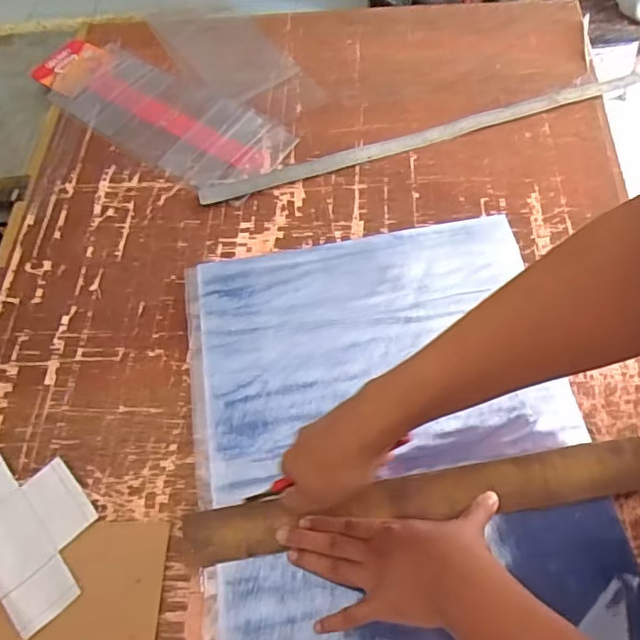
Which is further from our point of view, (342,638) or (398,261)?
(398,261)

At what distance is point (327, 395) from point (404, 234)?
0.217m

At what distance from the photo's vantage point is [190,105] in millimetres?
818

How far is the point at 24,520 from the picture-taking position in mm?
561

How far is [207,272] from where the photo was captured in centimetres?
66.7

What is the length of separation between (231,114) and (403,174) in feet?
0.854

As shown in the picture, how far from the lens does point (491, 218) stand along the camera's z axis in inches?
26.29

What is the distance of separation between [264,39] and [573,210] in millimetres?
523

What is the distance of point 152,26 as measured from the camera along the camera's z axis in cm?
88.7

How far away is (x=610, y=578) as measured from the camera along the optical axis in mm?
493

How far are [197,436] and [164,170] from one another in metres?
0.373

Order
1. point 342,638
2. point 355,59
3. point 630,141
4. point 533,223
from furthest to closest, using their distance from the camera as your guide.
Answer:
point 630,141 > point 355,59 > point 533,223 > point 342,638

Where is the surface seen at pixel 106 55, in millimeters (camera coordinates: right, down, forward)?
(-321, -399, 868)

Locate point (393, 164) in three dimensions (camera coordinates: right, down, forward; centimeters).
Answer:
(9.6, -20.3, 74.0)

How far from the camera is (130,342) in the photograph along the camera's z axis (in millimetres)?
652

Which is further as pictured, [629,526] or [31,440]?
[31,440]

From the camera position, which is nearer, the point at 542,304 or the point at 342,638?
the point at 542,304

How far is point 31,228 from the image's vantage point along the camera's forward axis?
74.1 cm

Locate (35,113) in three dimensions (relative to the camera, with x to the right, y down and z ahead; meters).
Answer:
(-0.422, -0.306, 0.860)

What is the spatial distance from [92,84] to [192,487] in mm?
617

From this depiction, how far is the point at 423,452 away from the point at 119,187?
1.711 feet

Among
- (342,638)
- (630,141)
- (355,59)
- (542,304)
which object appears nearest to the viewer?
(542,304)

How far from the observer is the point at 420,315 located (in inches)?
24.22
